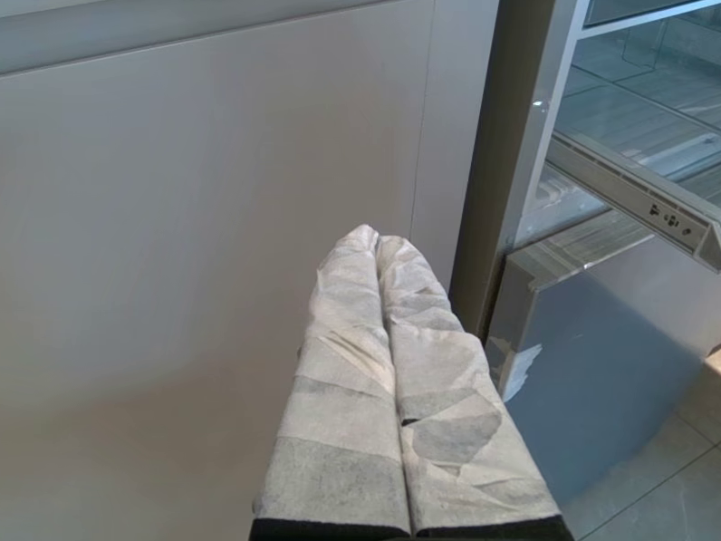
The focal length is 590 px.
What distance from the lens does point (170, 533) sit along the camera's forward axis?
0.68m

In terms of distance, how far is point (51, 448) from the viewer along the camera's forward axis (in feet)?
1.65

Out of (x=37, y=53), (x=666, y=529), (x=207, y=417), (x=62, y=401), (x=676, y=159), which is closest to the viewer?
(x=37, y=53)

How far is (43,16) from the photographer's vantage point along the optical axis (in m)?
0.32

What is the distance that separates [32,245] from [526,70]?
0.42 meters

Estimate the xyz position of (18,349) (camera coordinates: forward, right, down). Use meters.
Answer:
(0.428, -0.260, 0.060)

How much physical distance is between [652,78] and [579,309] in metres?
0.38

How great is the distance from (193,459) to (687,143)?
69.2 cm

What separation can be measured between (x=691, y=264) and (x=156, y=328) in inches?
27.34

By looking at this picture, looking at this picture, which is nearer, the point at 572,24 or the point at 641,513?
the point at 572,24

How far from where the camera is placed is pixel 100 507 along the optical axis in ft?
1.90

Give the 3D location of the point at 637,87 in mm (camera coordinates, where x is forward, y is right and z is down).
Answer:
(819, 367, -244)

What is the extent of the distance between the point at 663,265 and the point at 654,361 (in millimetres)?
281

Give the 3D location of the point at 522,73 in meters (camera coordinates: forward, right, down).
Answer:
(0.535, 0.140, -0.173)

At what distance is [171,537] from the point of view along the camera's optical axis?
683 millimetres

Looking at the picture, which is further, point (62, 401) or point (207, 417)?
point (207, 417)

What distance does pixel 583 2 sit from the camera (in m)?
0.51

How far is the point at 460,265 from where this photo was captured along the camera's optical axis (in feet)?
2.30

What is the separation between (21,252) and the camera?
1.267 ft

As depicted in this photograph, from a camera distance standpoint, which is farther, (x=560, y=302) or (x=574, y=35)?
(x=560, y=302)

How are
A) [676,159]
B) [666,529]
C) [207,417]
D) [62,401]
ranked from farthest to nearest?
[666,529], [676,159], [207,417], [62,401]

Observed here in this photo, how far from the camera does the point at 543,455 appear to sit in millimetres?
960

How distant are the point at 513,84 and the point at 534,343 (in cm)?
29.5
